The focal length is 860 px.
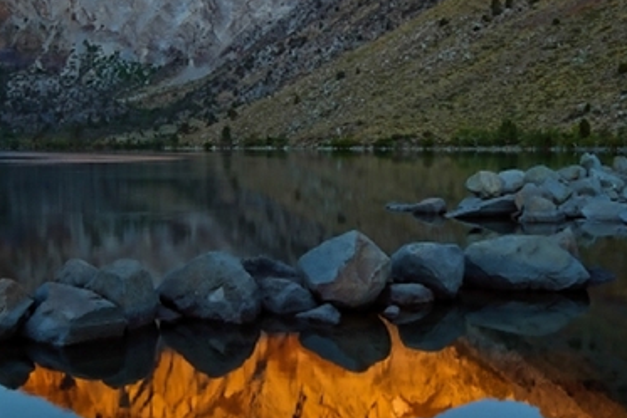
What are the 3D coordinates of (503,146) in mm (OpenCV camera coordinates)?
(16212, -5333, 73491)

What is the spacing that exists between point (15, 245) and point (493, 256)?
16.1m

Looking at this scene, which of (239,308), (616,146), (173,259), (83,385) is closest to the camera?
(83,385)

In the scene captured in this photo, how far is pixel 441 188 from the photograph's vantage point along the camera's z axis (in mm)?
44617

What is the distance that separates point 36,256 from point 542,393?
17699 millimetres

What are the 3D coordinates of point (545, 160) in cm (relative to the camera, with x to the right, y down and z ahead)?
(1603, -339, 5959)

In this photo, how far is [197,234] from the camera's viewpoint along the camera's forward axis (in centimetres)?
3060

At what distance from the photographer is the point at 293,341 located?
54.7 ft

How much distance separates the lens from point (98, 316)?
16524 mm

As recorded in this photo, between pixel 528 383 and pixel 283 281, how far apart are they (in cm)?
666

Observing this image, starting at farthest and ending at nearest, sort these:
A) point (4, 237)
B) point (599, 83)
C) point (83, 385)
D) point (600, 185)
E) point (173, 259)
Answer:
point (599, 83), point (600, 185), point (4, 237), point (173, 259), point (83, 385)

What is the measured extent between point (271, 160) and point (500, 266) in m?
59.3

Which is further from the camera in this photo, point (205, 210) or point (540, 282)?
point (205, 210)

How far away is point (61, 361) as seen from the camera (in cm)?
1542

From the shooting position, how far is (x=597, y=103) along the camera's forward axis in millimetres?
71720

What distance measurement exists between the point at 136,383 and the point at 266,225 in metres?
18.8

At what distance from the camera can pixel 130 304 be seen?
17355 mm

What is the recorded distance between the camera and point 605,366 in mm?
14746

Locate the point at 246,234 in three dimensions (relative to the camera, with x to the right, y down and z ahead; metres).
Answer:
(-2.40, 0.89, 30.54)

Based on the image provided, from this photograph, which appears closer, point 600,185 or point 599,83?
point 600,185

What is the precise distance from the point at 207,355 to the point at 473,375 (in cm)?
478

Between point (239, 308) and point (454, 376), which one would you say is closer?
point (454, 376)

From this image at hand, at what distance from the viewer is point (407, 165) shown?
210 ft
